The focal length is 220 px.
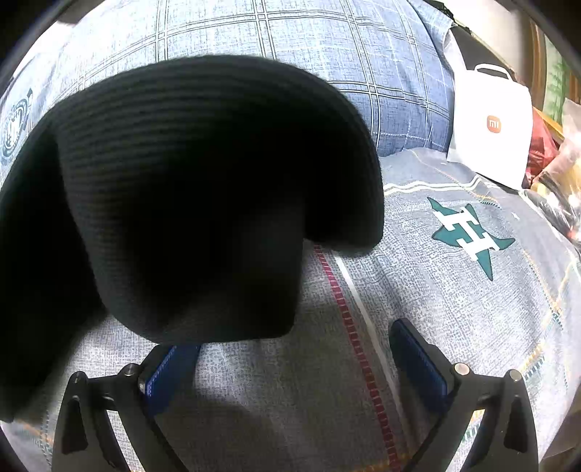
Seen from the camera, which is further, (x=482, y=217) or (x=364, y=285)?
(x=482, y=217)

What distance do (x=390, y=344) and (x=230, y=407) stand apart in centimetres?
8.1

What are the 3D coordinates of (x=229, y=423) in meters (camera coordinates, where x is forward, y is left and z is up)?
(0.073, 0.027, -0.071)

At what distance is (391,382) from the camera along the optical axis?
85mm

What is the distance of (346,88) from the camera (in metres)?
0.270

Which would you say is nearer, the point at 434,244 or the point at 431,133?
the point at 434,244

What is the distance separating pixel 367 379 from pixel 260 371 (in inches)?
1.92

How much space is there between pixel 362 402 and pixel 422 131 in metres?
0.457

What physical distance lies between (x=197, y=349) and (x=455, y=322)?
0.142m

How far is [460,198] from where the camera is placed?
0.195 m

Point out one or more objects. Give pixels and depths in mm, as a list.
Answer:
- bed (454, 291): 116 mm

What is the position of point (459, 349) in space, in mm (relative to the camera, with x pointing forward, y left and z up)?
(91, -93, -52)

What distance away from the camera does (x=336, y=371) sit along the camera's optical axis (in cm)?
9.0

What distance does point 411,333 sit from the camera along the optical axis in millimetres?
87

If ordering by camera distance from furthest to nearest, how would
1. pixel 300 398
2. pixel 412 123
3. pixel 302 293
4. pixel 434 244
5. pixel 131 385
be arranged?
pixel 412 123, pixel 434 244, pixel 302 293, pixel 300 398, pixel 131 385

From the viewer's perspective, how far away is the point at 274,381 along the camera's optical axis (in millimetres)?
88

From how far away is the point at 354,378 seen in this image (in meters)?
0.088

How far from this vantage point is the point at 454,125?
307mm
